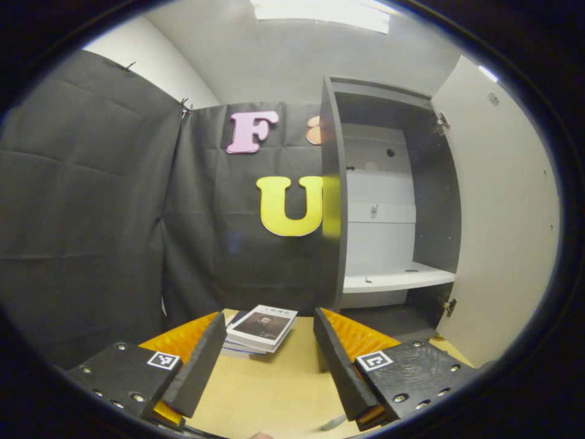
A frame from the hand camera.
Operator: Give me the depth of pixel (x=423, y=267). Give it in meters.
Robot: 0.572 m
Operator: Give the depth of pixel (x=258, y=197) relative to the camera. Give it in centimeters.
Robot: 103.2 cm
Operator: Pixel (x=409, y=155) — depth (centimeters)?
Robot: 74.0 cm
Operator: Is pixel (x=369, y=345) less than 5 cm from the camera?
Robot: no
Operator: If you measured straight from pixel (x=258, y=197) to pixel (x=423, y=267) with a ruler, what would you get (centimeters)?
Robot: 87.8 cm
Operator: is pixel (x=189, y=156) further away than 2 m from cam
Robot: no
